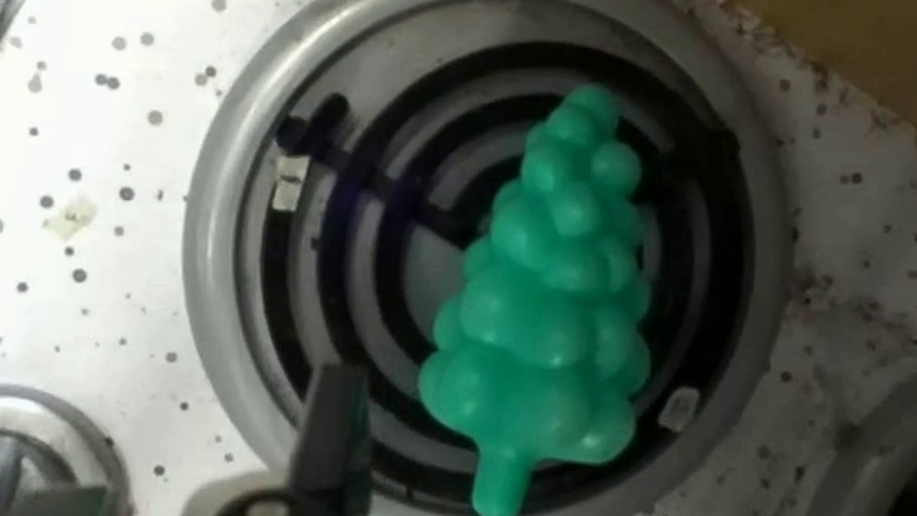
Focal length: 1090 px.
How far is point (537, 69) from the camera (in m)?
0.237
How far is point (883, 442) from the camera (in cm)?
26.7
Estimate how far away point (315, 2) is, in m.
0.234
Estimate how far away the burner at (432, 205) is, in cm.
24.6
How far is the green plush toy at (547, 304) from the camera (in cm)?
20.7
